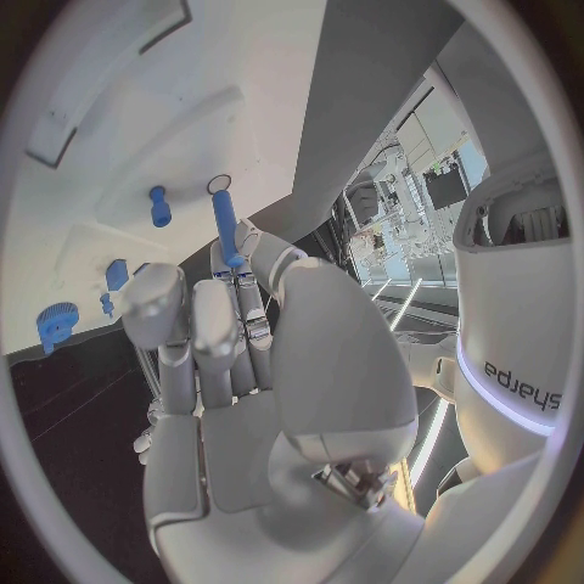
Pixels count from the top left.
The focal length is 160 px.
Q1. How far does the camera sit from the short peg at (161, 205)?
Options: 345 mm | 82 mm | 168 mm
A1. 82 mm

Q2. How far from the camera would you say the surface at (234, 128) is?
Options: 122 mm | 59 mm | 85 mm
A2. 85 mm

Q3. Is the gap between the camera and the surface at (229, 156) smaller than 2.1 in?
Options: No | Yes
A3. No

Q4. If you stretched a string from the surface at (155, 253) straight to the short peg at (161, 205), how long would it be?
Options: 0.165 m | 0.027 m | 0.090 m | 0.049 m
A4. 0.090 m

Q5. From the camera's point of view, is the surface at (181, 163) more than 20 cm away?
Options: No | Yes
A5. No

